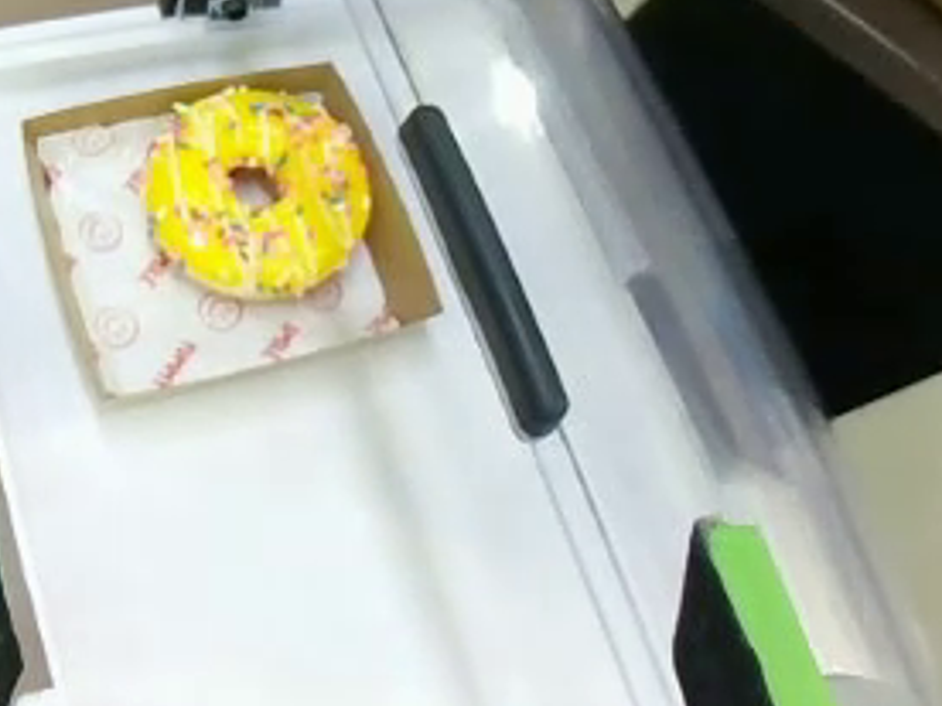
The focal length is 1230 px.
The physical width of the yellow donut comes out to 0.093 meters.
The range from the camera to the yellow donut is 0.491 meters.
